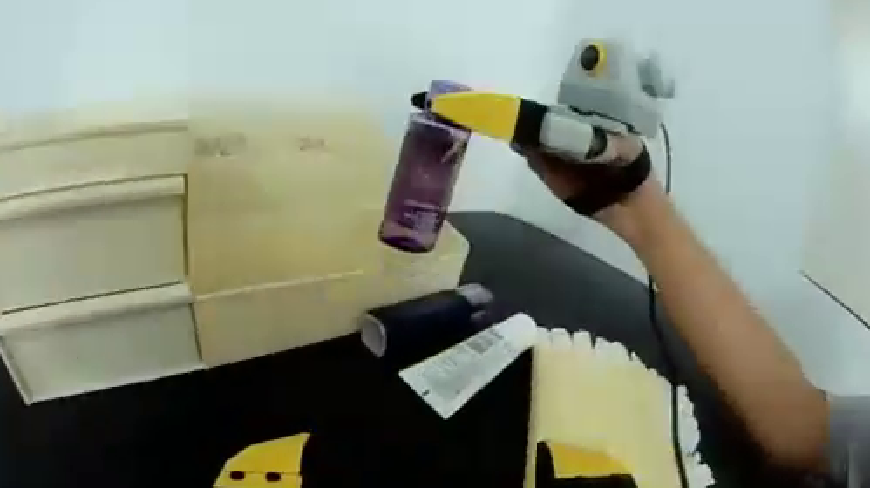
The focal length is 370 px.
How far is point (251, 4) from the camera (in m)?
0.267
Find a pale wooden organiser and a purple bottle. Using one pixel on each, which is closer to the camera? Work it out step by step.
Pale wooden organiser: pixel (145, 244), depth ≈ 14.4 cm
Purple bottle: pixel (433, 149), depth ≈ 20.3 cm
Compare the depths: 14.4 < 20.3
Closer to the camera: pale wooden organiser
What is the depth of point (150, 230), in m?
0.142
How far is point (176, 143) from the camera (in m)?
0.131
